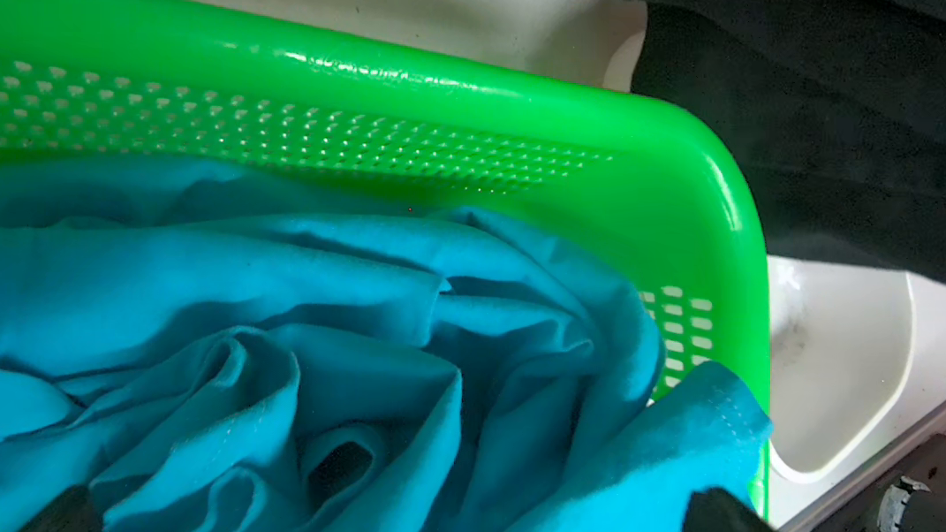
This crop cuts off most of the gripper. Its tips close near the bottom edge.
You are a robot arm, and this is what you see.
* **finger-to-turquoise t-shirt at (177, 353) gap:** 9 cm
